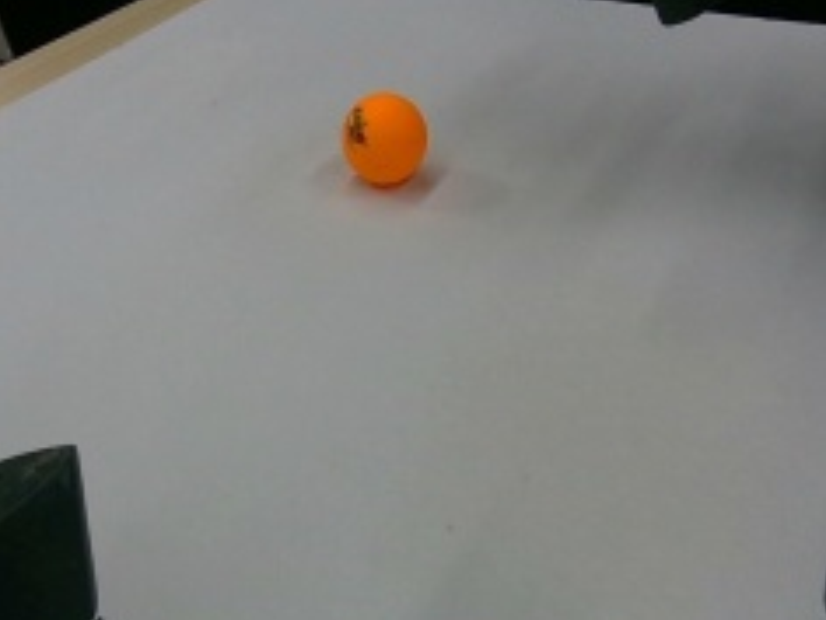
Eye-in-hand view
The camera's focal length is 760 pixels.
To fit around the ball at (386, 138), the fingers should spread 3.9cm.
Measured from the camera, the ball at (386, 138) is 34.4cm away.
